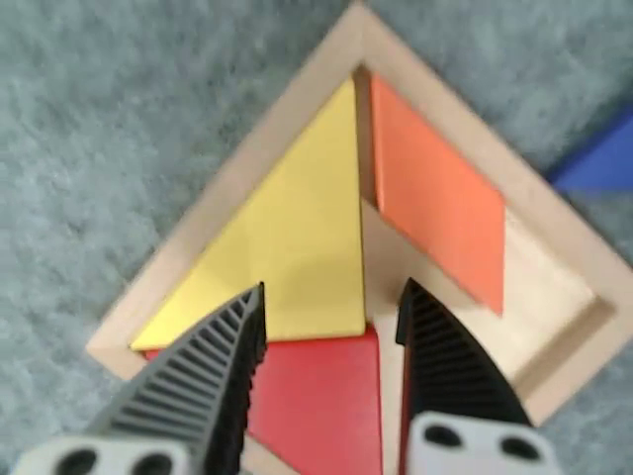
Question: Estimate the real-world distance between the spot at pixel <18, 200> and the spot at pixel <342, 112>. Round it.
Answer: around 4 inches

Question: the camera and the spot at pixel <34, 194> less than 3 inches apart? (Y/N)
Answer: N

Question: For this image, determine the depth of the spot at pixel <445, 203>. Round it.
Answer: around 4 inches

